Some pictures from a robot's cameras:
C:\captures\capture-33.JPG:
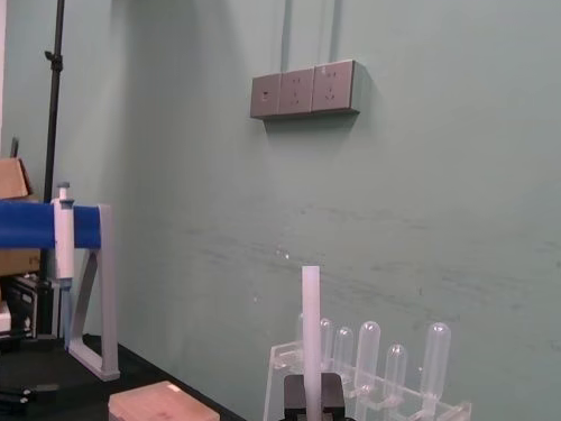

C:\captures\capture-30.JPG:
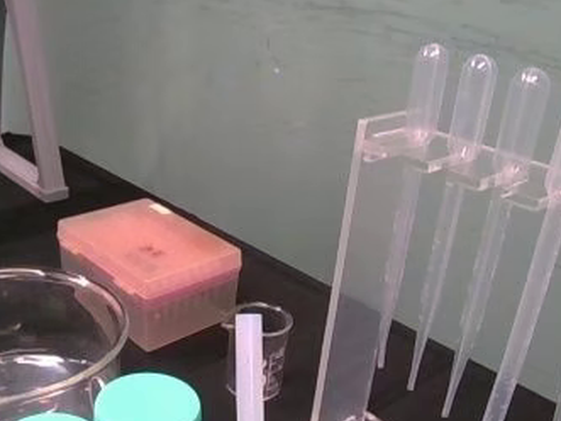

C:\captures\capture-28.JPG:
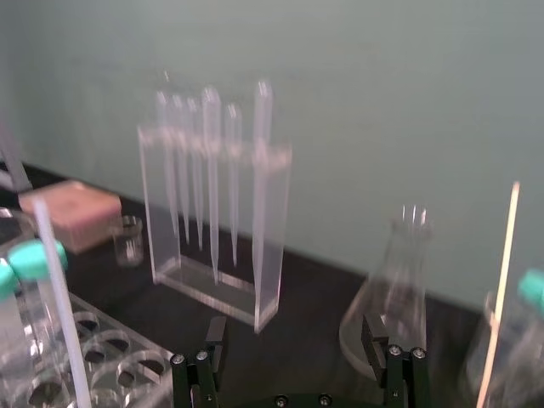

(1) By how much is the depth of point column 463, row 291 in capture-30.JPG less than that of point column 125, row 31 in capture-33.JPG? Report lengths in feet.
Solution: 2.6 feet.
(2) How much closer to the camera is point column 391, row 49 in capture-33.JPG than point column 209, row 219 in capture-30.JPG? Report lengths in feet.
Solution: 0.9 feet.
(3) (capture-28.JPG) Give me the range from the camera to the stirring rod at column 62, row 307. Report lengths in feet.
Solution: 0.6 feet.
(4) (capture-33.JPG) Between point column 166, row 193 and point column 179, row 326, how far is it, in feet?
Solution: 1.2 feet.
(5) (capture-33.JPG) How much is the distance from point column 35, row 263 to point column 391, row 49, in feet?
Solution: 5.6 feet.
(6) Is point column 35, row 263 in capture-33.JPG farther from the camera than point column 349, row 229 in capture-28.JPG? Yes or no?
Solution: Yes.
